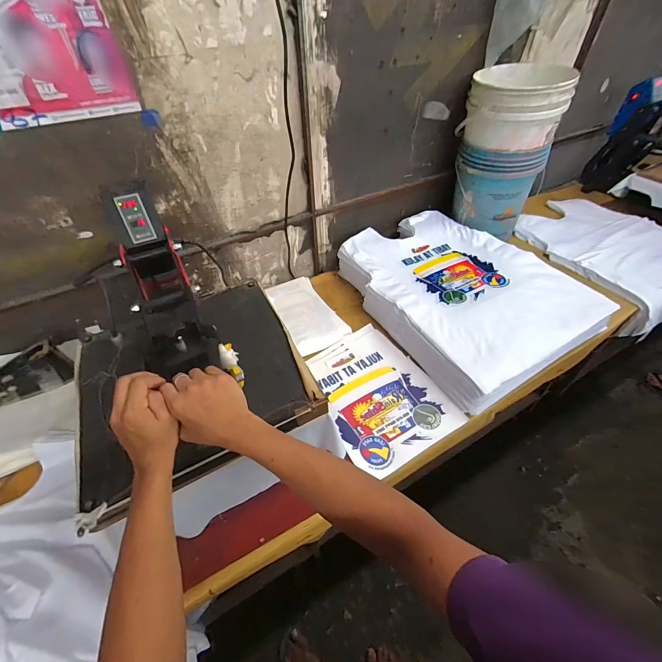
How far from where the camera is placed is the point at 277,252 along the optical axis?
1155 mm

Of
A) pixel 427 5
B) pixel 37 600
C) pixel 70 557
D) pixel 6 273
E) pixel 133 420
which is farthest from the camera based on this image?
pixel 427 5

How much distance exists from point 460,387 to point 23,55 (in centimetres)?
114.3

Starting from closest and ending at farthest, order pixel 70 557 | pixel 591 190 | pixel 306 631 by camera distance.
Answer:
pixel 70 557
pixel 306 631
pixel 591 190

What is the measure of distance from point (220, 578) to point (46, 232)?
883 mm

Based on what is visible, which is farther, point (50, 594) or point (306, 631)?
point (306, 631)

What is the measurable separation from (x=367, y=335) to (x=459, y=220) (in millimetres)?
715

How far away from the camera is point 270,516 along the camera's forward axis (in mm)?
682

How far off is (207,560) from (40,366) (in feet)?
2.169

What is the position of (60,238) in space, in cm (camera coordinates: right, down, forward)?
(-67.8, -23.2, 80.2)

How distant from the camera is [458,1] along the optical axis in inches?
37.27

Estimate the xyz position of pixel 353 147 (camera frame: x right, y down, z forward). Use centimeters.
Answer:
(8.1, -65.3, 113.4)

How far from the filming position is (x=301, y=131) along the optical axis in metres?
0.939

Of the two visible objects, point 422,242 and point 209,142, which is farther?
point 422,242

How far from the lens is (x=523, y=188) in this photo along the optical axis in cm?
121.2

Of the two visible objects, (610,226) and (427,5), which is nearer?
(427,5)

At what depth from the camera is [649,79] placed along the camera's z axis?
1.793 m

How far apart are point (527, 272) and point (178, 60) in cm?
111.8

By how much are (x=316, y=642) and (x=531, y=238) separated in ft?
5.772

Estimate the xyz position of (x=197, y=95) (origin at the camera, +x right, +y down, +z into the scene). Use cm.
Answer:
(-32.1, -56.7, 76.8)

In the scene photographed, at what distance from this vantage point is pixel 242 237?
105.2 cm

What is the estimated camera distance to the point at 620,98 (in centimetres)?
176.8

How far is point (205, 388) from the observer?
1.363ft
